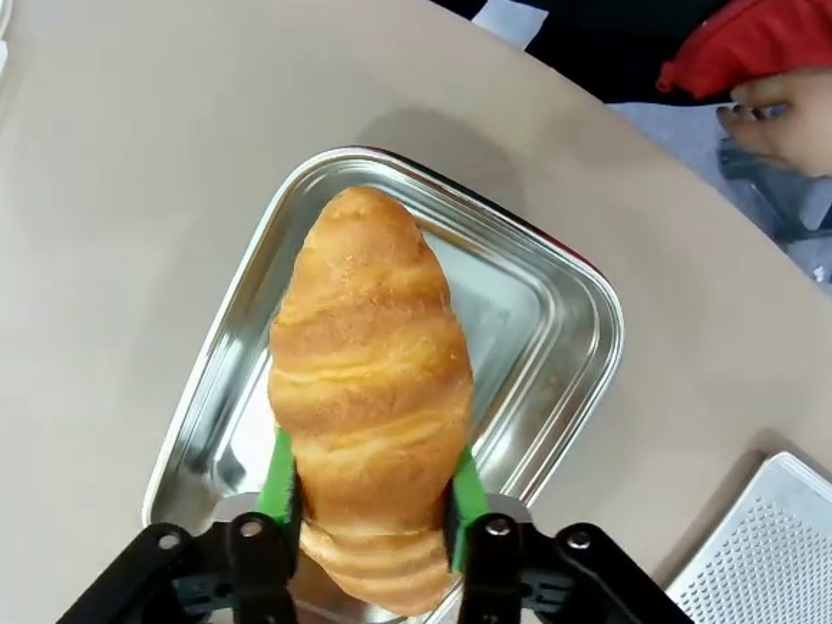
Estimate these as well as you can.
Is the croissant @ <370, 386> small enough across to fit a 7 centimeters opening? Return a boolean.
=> True
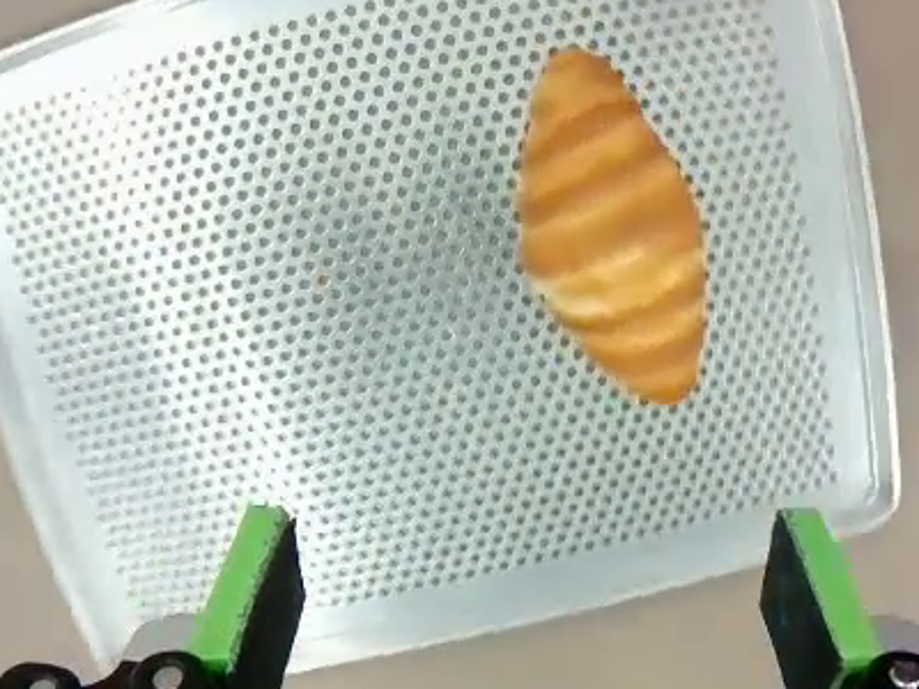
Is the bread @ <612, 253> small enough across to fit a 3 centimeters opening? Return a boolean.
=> False
